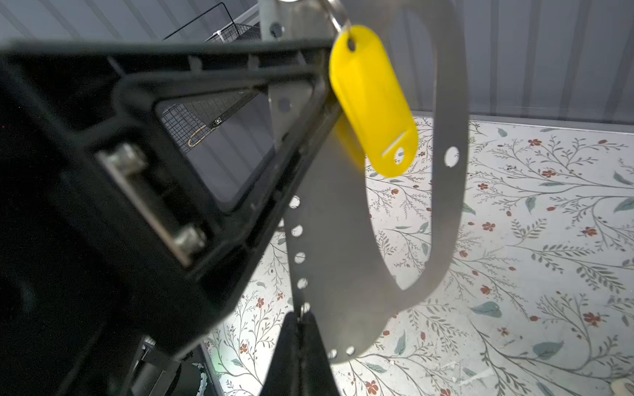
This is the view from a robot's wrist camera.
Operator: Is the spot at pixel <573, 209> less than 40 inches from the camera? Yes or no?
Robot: yes
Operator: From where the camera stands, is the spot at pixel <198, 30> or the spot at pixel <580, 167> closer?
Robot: spot at pixel <580, 167>
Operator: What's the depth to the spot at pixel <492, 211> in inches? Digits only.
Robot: 16.8
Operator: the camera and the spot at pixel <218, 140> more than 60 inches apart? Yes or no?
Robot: no
